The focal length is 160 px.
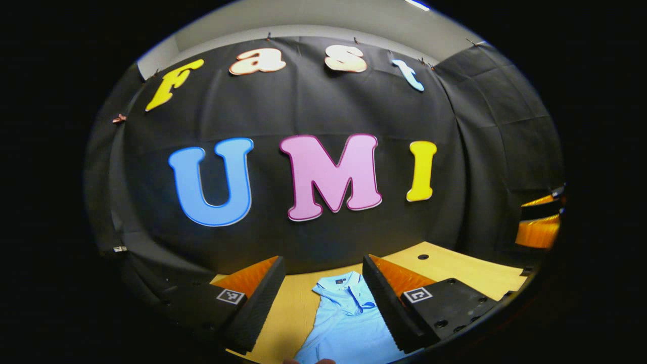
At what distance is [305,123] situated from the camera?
0.523 metres

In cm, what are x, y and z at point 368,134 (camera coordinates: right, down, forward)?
(17.4, -22.0, 57.5)

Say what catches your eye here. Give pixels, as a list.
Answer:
- shirt [349, 323]
- table [455, 268]

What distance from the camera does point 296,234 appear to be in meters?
0.561

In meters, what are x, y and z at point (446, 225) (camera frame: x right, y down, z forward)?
(0.746, 0.274, 0.747)

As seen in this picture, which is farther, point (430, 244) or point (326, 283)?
point (430, 244)

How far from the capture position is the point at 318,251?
1.945 feet

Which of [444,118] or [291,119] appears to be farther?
[444,118]

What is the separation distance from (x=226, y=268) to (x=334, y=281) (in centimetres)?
46.6

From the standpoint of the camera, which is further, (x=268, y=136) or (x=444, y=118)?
(x=444, y=118)

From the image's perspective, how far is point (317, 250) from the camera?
591mm

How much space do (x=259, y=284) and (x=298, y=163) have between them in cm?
47.8

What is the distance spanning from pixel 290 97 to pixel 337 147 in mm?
275

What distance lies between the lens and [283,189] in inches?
20.76

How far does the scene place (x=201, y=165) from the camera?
1.454 ft

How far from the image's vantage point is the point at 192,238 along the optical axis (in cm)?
45.3

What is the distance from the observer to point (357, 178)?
579 millimetres

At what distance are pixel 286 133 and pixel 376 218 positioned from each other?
501 mm
